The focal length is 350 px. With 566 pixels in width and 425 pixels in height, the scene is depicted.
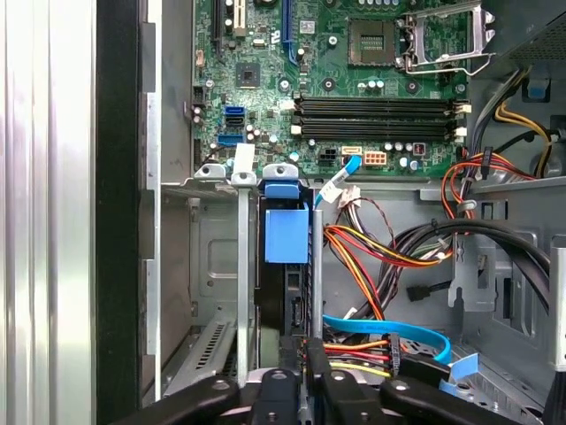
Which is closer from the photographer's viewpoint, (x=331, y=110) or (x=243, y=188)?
(x=243, y=188)

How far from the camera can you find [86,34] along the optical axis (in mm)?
325

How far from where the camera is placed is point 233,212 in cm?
32.9

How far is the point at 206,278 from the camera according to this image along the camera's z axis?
1.079ft

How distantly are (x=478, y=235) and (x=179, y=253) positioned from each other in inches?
9.53

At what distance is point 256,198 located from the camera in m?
0.181

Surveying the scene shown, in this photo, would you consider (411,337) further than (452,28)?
No

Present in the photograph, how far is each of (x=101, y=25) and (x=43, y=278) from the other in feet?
0.885

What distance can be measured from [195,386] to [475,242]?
0.251 m

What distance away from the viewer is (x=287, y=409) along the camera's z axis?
91mm

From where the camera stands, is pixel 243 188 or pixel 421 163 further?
pixel 421 163

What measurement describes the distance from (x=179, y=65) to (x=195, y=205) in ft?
0.397

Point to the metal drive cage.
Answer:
(243, 274)

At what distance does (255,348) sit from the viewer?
0.180 meters

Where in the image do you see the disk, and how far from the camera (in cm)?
(287, 302), 17.8 cm

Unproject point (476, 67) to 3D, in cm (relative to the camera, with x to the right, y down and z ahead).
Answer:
(16.8, -13.0, 30.1)

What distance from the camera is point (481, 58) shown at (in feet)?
0.964

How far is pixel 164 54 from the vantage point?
248 millimetres

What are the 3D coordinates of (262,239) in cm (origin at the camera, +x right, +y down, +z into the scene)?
(-1.1, 1.1, 17.7)
